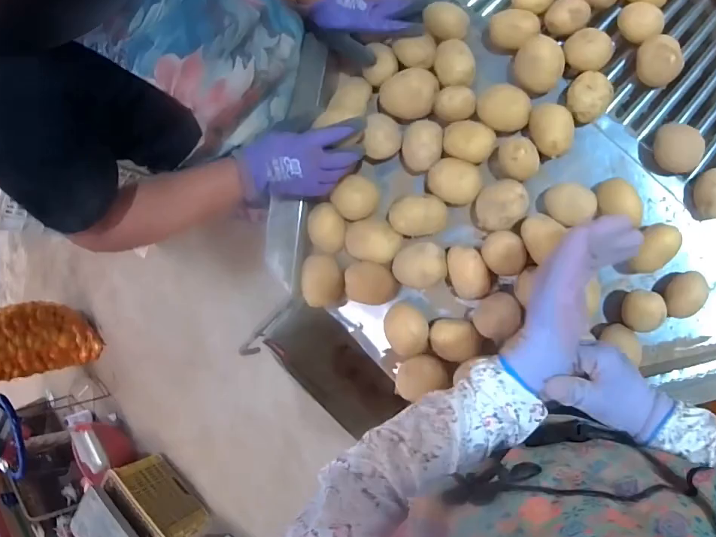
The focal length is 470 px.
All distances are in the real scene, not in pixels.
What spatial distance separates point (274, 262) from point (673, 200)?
53.7 centimetres

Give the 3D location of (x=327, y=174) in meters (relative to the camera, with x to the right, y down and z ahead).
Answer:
(-0.038, -0.110, 0.539)

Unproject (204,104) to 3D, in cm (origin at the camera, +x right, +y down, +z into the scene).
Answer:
(-16.6, -16.5, 44.4)

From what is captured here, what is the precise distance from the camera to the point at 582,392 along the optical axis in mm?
370

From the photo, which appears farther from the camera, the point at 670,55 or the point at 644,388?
the point at 670,55

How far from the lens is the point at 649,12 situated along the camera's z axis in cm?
43.6

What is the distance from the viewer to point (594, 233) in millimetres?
346

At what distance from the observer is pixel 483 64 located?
57.5 centimetres

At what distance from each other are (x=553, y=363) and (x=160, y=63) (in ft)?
1.472

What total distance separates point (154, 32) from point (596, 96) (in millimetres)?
489

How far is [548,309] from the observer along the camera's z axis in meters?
0.351

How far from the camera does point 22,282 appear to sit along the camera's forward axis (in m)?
2.090

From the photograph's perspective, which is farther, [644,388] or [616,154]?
[616,154]

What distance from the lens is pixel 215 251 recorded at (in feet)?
5.247

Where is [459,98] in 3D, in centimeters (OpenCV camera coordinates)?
(11.8, -20.6, 52.5)

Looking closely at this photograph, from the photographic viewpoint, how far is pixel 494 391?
0.362 m

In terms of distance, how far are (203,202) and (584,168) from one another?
0.476 m

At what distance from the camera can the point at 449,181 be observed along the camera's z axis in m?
0.561

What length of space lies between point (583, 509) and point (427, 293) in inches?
15.22

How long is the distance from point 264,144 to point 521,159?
30.3cm
